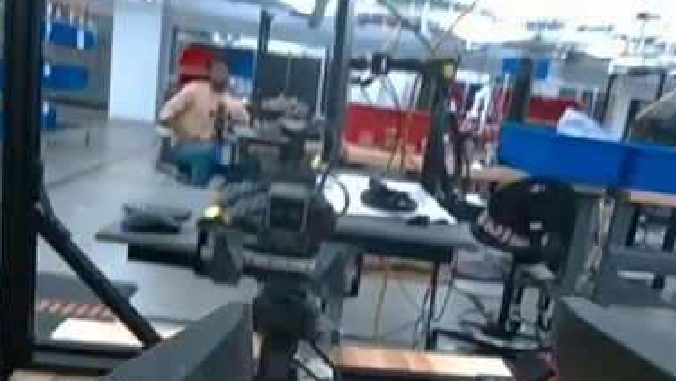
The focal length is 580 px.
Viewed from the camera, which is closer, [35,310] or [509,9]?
[35,310]

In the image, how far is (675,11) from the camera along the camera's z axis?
4360 millimetres

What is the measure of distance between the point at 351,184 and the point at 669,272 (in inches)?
91.66

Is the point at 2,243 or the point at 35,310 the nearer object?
the point at 2,243

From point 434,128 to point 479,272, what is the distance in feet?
6.77

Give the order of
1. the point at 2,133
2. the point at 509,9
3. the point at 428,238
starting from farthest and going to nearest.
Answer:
the point at 509,9 > the point at 428,238 > the point at 2,133

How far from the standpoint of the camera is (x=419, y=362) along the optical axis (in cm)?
99.1

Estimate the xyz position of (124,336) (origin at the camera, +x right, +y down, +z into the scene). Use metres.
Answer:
(-0.336, 0.232, 0.923)

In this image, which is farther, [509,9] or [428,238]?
[509,9]

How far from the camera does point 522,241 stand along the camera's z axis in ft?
9.70

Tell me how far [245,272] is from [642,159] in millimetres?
2689

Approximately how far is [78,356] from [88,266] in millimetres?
145

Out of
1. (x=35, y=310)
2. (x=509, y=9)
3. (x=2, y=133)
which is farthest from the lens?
(x=509, y=9)

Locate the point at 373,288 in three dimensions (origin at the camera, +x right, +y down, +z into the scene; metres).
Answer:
(0.205, 0.570, 3.383)

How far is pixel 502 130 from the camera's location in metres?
3.09

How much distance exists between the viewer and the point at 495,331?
3.11 meters

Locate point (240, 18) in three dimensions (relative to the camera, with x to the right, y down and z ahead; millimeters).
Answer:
(-758, -1330, 4683)

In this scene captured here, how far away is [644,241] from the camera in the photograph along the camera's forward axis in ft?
10.58

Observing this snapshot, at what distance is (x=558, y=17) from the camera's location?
435.3 centimetres

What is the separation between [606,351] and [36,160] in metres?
0.82

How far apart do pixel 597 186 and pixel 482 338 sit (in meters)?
0.96

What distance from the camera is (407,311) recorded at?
320.6cm

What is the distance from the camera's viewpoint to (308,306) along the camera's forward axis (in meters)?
0.80
